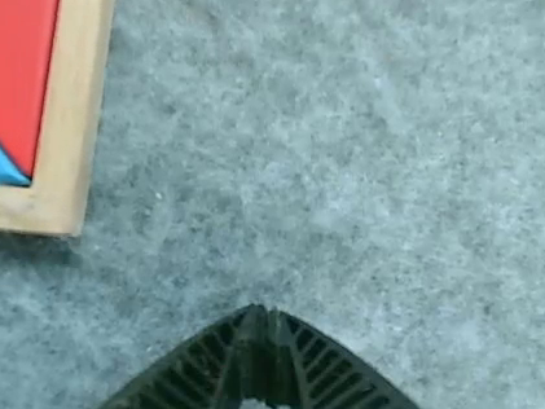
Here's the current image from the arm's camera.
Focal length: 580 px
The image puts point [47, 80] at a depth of 0.133 metres.
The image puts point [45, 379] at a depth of 0.129 metres.
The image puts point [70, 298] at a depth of 0.132 metres.
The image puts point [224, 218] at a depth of 0.136 metres.
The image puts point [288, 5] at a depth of 0.145 metres.
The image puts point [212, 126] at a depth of 0.139 metres.
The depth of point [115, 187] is 0.136 metres.
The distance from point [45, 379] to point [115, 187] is 0.045 metres.
